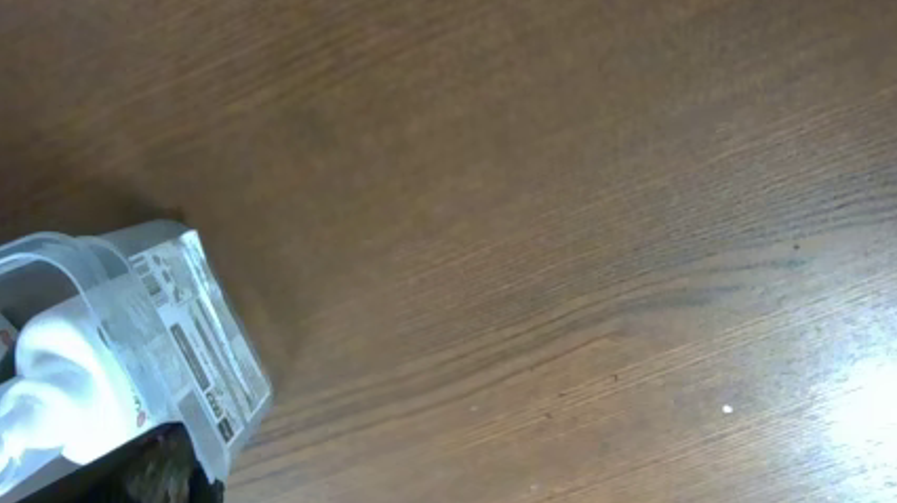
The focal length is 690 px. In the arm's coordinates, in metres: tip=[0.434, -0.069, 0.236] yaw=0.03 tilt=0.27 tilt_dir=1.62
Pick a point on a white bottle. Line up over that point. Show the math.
White bottle: at (64, 411)
Going straight down, the gripper lands at: (529, 202)
Gap right in the image ≈ -0.167 m
Gap up in the image ≈ -0.062 m
Image right, in the arm's axes = (cos(yaw), sin(yaw)) = (cos(0.03), sin(0.03)) = (1.000, 0.030)
Image up, in the arm's axes = (-sin(yaw), cos(yaw)) = (-0.030, 1.000)
Move = gap right × image right + gap up × image up = -0.167 × (1.000, 0.030) + (-0.062) × (-0.030, 1.000) = (-0.165, -0.067) m
Goal = tip + move = (0.434, -0.069) + (-0.165, -0.067) = (0.269, -0.136) m
Distance to move = √((-0.165)² + (-0.067)²) = 0.178 m
Lined up already (within 0.02 m)? 0.178 ≥ 0.02, so no
